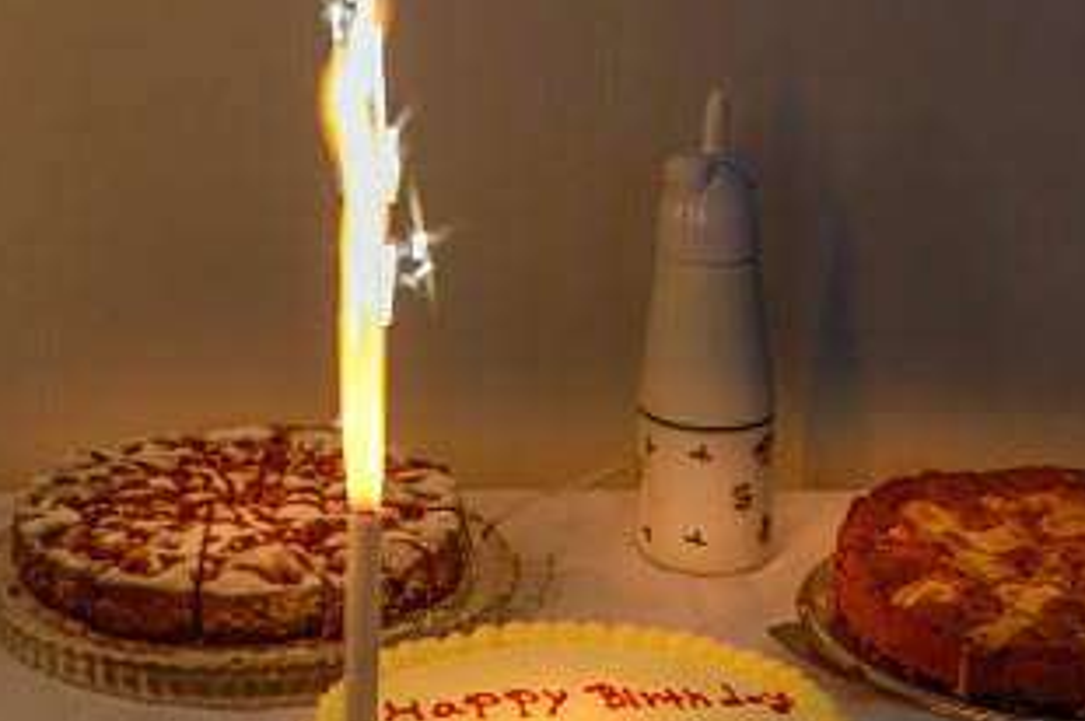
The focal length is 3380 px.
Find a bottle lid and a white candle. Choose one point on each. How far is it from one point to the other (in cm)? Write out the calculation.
Bottle lid: at (708, 197), depth ≈ 189.5 cm
White candle: at (362, 635), depth ≈ 152.9 cm
Difference in the image plane ≈ 27.7 cm
Depth difference = 189.5 − 152.9 = 36.6 cm
Total distance = √(difference in the image plane² + depth difference²) = √(27.7² + 36.6²) = 45.9 cm
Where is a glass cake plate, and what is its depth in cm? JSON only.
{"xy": [229, 663], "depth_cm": 175.1}
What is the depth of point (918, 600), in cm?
177.1
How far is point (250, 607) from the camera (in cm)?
176.6
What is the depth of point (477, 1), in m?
2.01
